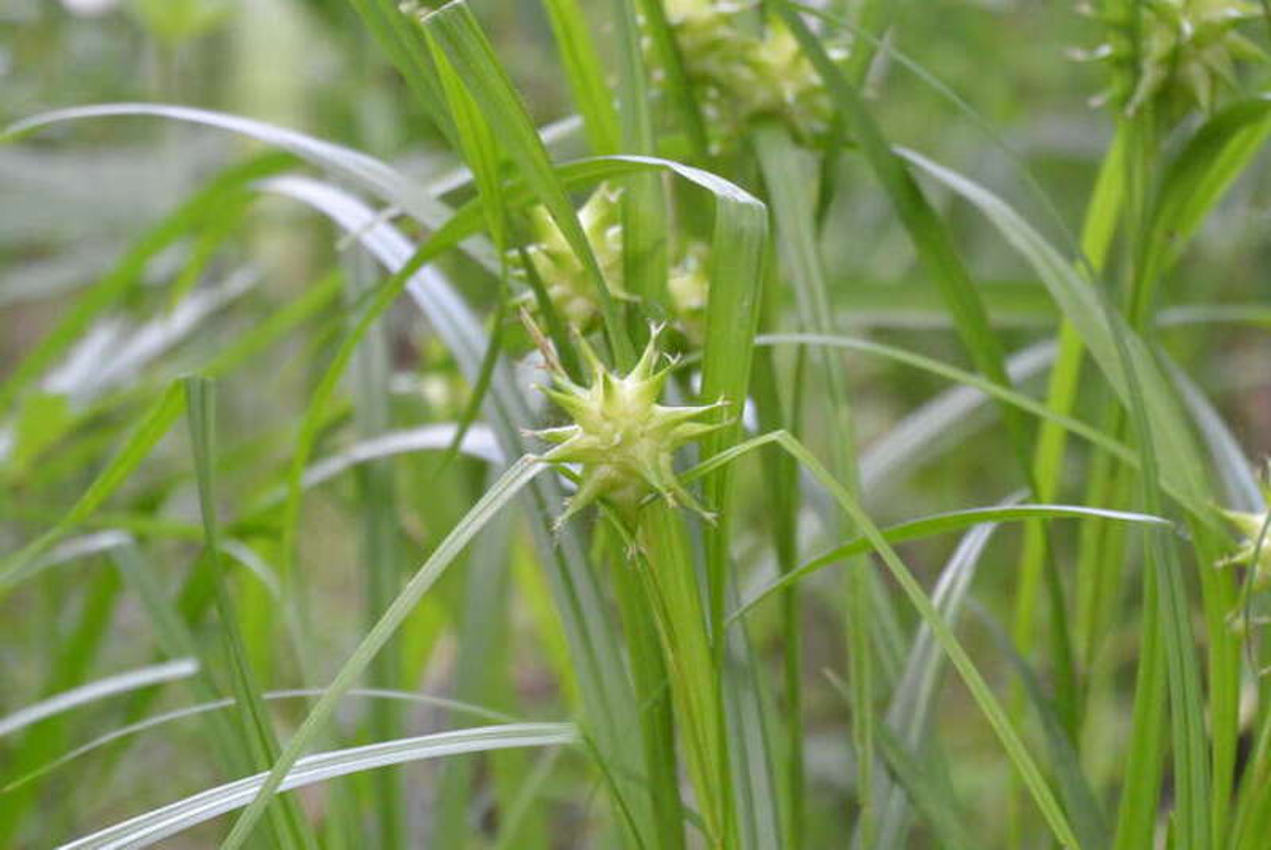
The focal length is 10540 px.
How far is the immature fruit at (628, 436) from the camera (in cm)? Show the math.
Edges: (662, 324), (664, 502)
Actual size: about 3.0 cm
Size in the image = sqrt((664 - 662)^2 + (502 - 324)^2) = 178 px
Distance = focal length * actual size / size in the image = 10540 * 3.0 / 178 = 177.6 cm
